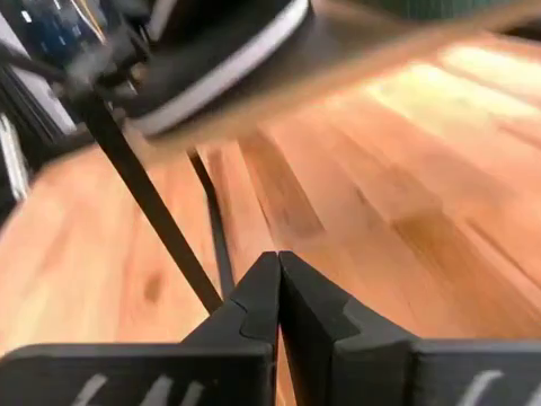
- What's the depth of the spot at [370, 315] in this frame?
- roughly 6.9 cm
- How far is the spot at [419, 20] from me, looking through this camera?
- roughly 17.5 cm
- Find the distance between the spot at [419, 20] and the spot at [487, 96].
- roughly 27.2 cm
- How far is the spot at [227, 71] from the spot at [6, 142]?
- roughly 63.6 cm
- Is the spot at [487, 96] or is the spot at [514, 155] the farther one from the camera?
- the spot at [487, 96]
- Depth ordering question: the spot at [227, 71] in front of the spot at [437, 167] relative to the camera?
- yes
